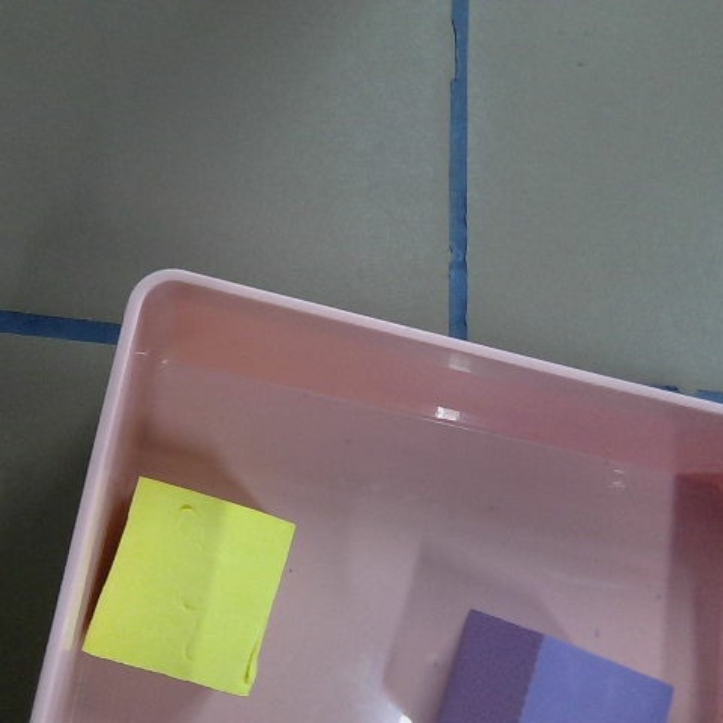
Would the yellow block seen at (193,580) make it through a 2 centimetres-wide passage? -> no
